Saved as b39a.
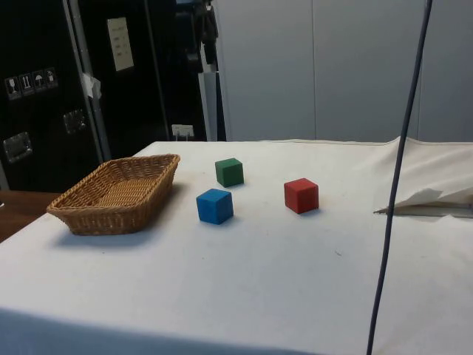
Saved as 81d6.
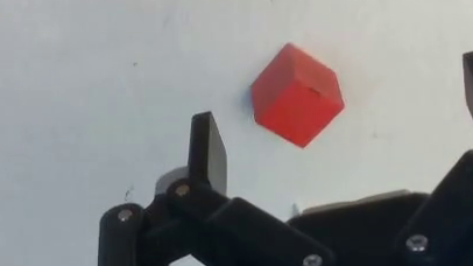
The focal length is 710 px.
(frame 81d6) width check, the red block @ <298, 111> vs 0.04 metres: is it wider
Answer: Yes
